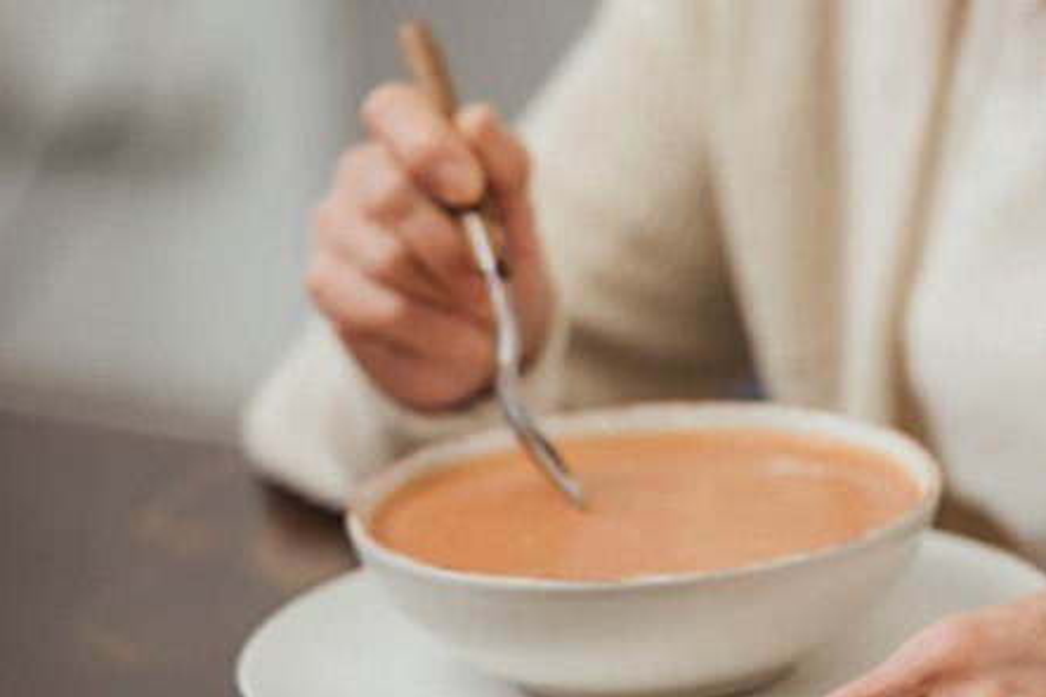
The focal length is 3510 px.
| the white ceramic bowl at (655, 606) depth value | 36 in |
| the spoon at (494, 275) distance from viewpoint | 45 in |
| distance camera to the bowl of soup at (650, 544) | 39 in |
